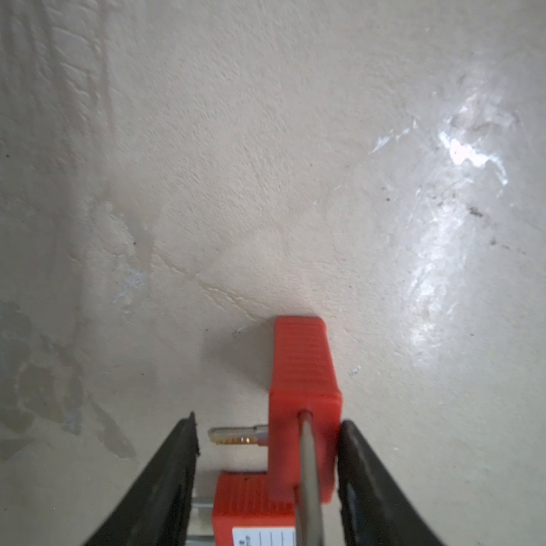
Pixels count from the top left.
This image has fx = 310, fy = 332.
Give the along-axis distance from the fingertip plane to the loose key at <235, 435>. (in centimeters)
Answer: 3.5 cm.
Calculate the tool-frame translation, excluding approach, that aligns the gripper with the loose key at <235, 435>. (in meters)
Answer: Left by 0.014 m / down by 0.047 m.
